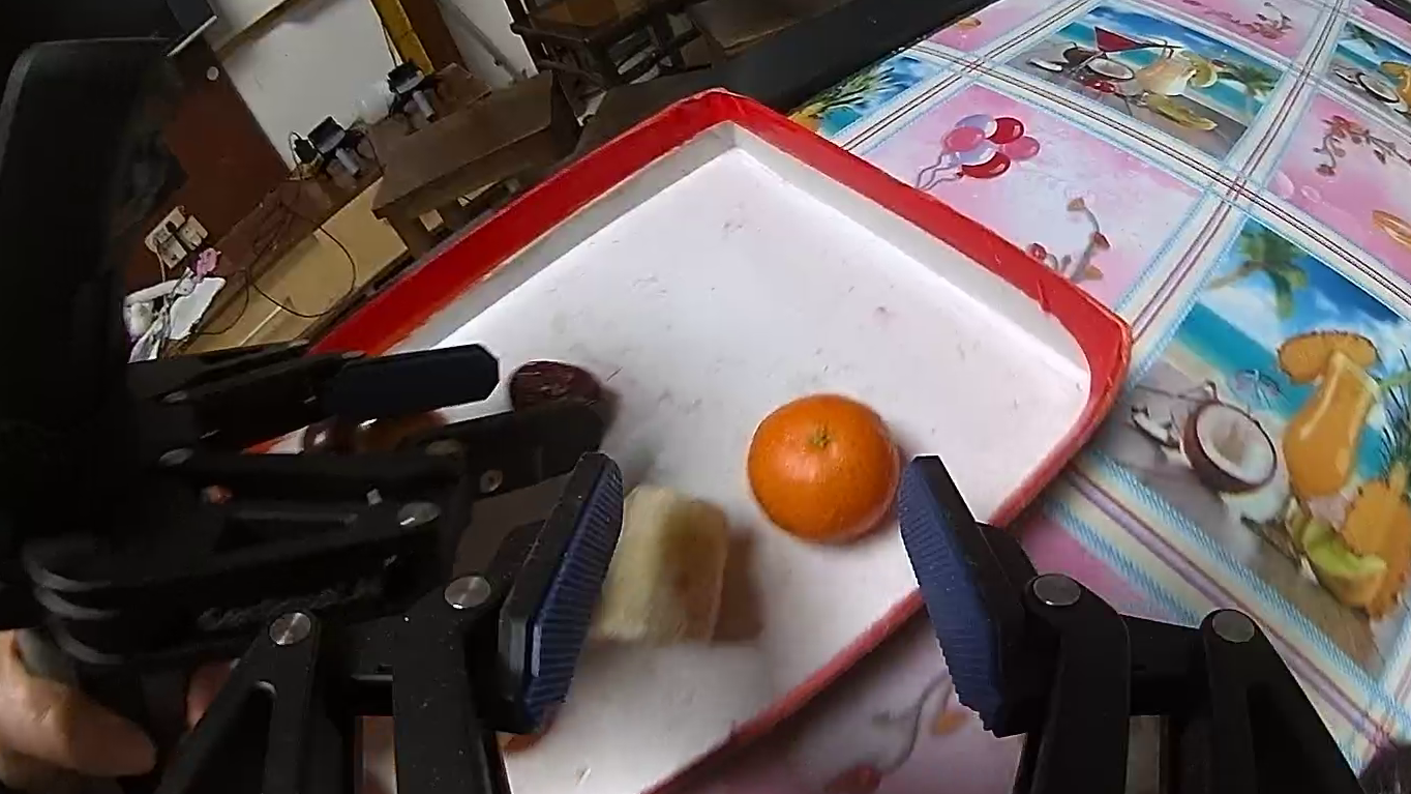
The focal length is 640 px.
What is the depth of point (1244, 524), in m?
0.129
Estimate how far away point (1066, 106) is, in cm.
26.1
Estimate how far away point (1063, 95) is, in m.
0.265
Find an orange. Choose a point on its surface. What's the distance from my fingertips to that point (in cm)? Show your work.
Where the fingertips would meet: pixel (762, 480), depth ~ 12.9 cm
Orange: pixel (822, 463), depth ~ 14.2 cm
Ahead = object depth - fingertip depth = 14.2 - 12.9 = 1.3 cm
Right of the fingertips ~ 1.4 cm
Down from the fingertips ~ 0.0 cm
Total distance = sqrt(ahead**2 + right**2 + down**2) = sqrt(1.3**2 + 1.4**2 + 0.0**2) = 1.9 cm
